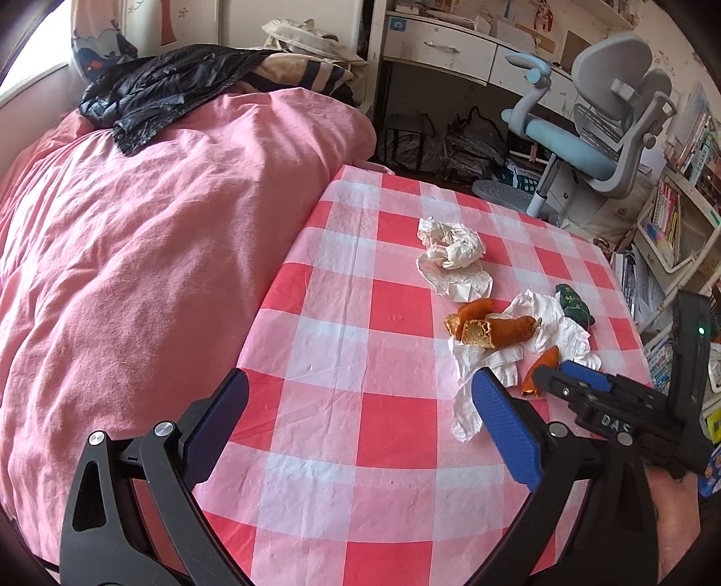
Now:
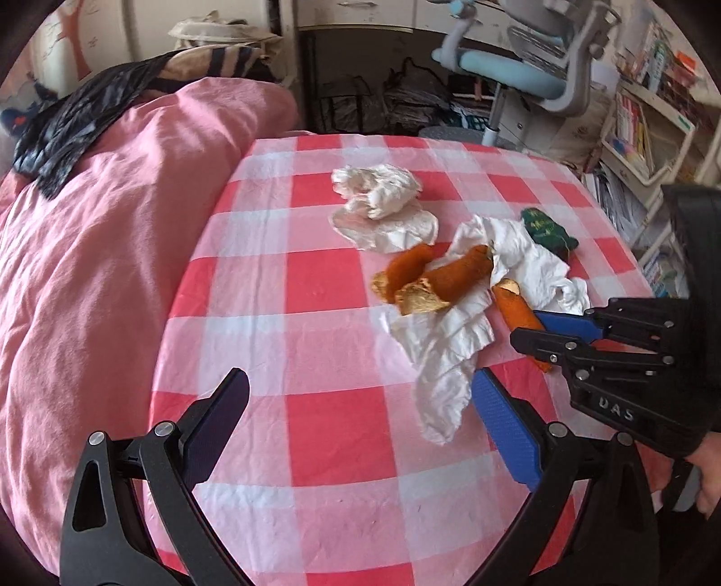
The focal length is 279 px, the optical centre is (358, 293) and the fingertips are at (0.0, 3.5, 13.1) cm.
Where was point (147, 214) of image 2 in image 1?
[248, 208]
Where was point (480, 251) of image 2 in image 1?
[529, 321]
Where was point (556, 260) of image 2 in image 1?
[580, 330]
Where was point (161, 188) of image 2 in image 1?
[263, 188]
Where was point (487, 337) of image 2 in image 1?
[513, 380]
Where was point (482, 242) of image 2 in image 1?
[530, 313]
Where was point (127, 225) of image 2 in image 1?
[227, 212]
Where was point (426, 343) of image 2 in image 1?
[473, 367]
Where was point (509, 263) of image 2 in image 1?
[549, 332]
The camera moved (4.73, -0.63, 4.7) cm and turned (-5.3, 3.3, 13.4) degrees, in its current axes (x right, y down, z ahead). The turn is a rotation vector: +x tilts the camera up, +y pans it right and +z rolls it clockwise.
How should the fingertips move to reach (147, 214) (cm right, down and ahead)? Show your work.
Same point in image 1: (248, 208)
Lens distortion: too large to triangulate
Estimated depth ~ 18.6 cm
Right of the camera ~ -18.7 cm
Down from the camera ~ -7.0 cm
Offset = (right, down, depth) - fingertips = (-18.7, -7.0, 18.6) - (0.0, 3.5, 13.1) = (-18.7, -10.5, 5.5) cm
Is that point where the fingertips would close? no
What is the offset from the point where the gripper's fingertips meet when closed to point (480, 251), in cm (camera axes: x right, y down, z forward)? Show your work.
Same point in image 1: (529, 321)
Lens distortion: too large to triangulate
Estimated depth ~ 19.0 cm
Right of the camera ~ 9.0 cm
Down from the camera ~ -3.1 cm
Offset = (right, down, depth) - fingertips = (9.0, -3.1, 19.0) - (0.0, 3.5, 13.1) = (9.0, -6.6, 5.9) cm
Is that point where the fingertips would close? no
